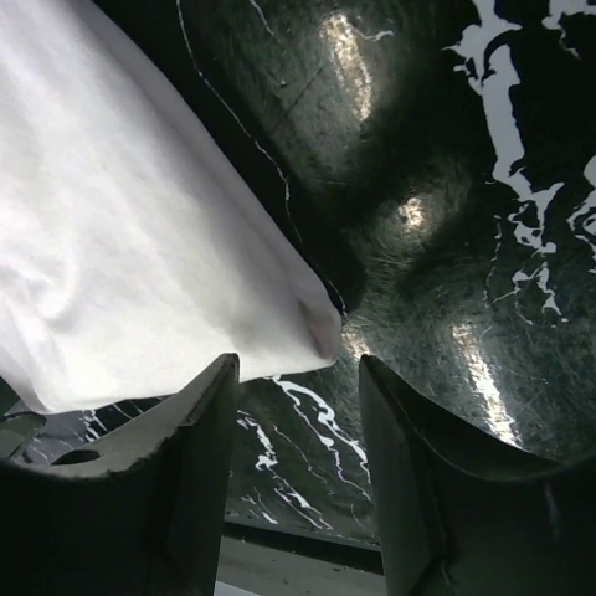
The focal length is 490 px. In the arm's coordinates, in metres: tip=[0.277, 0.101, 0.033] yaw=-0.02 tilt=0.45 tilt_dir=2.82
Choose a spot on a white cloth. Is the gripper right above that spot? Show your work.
White cloth: at (81, 229)
Going straight down, the gripper lands at: (301, 358)
Gap right in the image ≈ -0.069 m
Gap up in the image ≈ 0.034 m
Image right, in the arm's axes = (cos(yaw), sin(yaw)) = (cos(-0.02), sin(-0.02)) = (1.000, -0.020)
Image up, in the arm's axes = (-sin(yaw), cos(yaw)) = (0.020, 1.000)
Move = gap right × image right + gap up × image up = -0.069 × (1.000, -0.020) + 0.034 × (0.020, 1.000) = (-0.068, 0.035) m
Target = tip + move = (0.277, 0.101) + (-0.068, 0.035) = (0.209, 0.136) m
Distance to move = √((-0.068)² + 0.035²) = 0.076 m
Lined up (within 0.02 m)? 0.076 ≥ 0.02, so no
